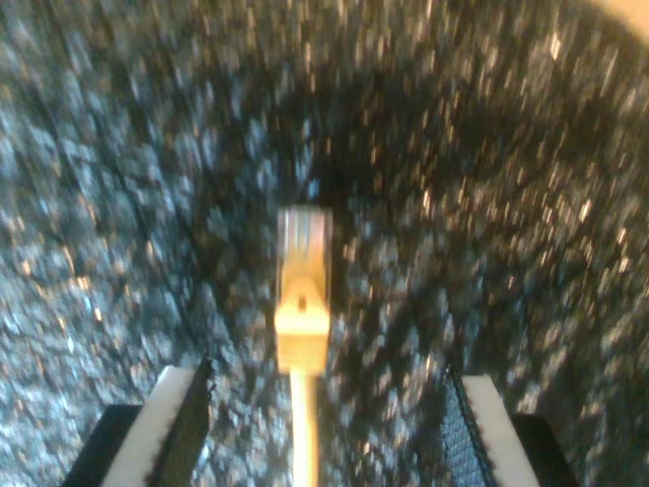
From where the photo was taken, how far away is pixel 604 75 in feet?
0.43

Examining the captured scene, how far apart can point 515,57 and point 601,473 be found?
12.0cm

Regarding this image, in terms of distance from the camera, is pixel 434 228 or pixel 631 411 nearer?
pixel 434 228

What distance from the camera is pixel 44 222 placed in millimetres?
130

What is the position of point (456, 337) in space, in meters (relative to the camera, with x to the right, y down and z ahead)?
(0.030, 0.024, 0.151)

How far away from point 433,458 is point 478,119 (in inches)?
3.62

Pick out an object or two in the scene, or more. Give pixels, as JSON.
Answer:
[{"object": "cable", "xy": [304, 335]}]

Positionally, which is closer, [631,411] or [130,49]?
[130,49]

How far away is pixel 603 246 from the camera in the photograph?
145mm

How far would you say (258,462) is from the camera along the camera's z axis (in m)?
0.16

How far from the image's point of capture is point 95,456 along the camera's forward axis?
0.303ft

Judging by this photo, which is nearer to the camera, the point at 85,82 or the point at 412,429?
the point at 85,82

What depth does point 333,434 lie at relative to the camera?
0.527 feet

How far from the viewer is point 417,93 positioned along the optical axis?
126 mm

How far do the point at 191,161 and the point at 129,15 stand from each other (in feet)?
0.10

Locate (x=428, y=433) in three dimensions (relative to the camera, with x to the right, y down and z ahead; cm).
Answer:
(2.5, 5.1, 16.3)

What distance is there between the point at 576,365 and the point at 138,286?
109mm

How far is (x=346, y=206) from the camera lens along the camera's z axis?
0.13 metres
